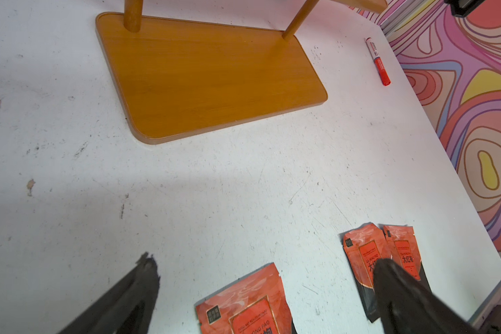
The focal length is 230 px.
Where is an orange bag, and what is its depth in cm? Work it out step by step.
Pixel: (245, 316)
Edges: (202, 332), (287, 305)
Apparent span = √((287 − 202)² + (332 − 305)²) = 89 px
Physical span ≈ 7.7 cm
Distance = focal length × physical span ÷ apparent span = 230 × 7.7 ÷ 89 = 19.9 cm
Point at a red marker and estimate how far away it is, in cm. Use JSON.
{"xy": [368, 41], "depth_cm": 61.3}
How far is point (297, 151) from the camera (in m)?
0.30
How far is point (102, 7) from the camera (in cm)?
23.1
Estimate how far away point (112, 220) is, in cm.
16.5
